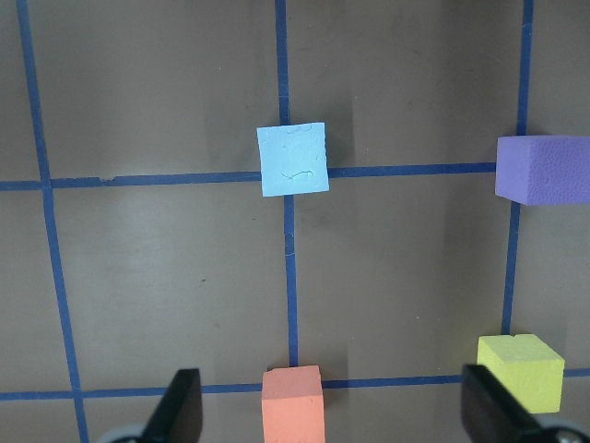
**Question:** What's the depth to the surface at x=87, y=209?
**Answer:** 43.7cm

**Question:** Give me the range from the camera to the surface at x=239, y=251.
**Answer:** 45.0cm

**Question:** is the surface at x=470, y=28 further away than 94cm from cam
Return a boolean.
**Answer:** false

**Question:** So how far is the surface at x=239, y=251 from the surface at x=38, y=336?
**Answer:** 24.1cm

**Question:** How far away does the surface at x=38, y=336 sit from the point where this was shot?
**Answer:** 46.5cm

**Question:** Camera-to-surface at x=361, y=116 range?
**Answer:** 42.4cm

